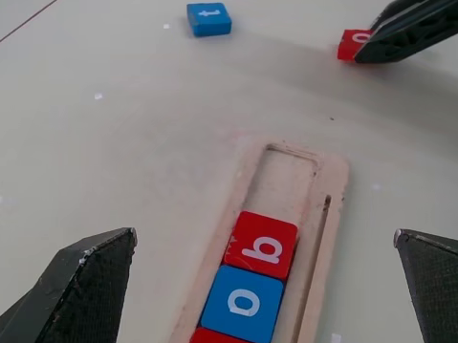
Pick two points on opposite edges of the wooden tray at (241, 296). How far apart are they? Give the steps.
True span ≈ 6.1 cm
Endpoints: (192, 286), (319, 313)
Span in pixels = √((319 - 192)² + (313 - 286)²) = 130 px
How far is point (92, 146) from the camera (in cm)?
22.9
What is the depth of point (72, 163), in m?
0.221
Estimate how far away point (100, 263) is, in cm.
8.0
